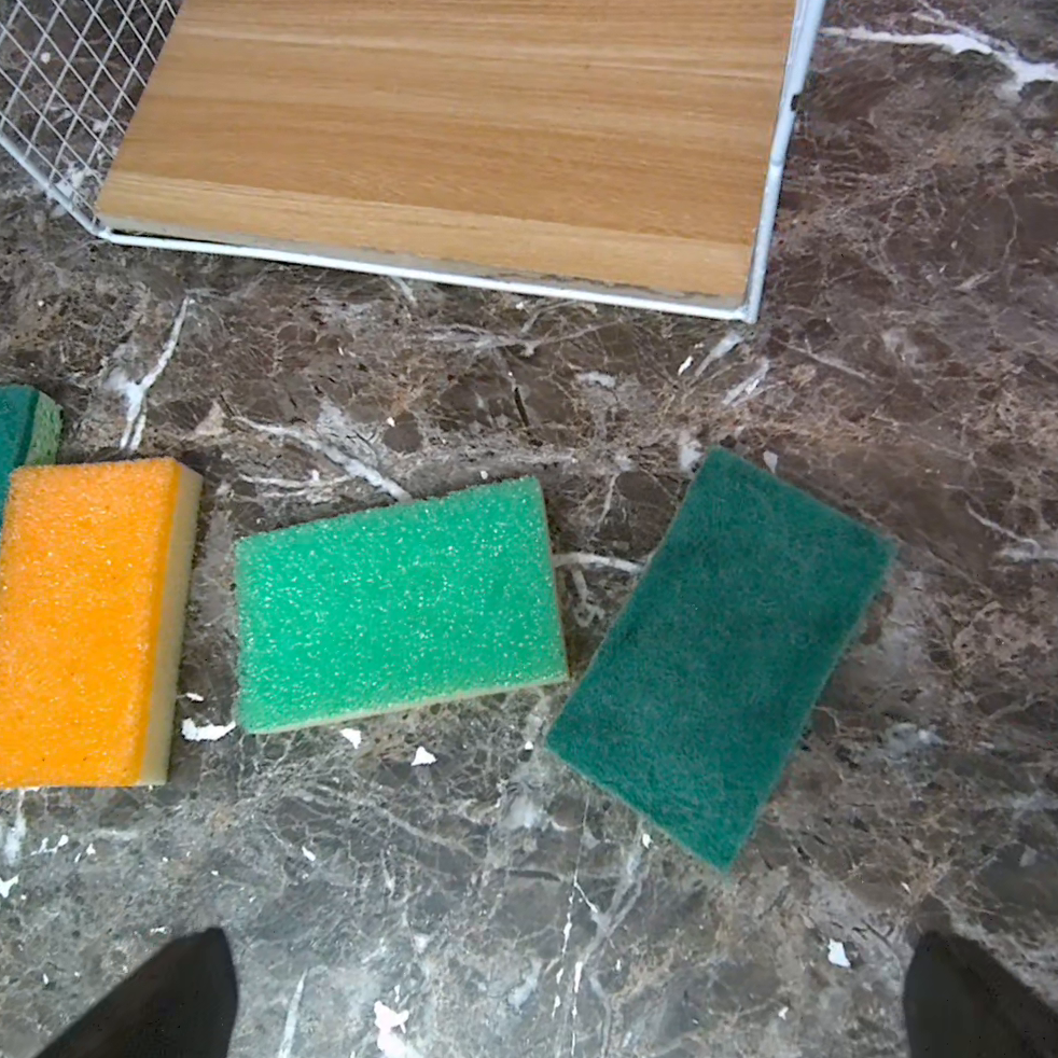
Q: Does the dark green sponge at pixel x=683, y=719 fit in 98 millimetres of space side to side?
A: yes
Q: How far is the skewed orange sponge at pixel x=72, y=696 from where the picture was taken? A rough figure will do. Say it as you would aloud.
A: two hundred sixty-five millimetres
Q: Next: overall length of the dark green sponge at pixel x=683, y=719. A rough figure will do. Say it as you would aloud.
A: one hundred thirteen millimetres
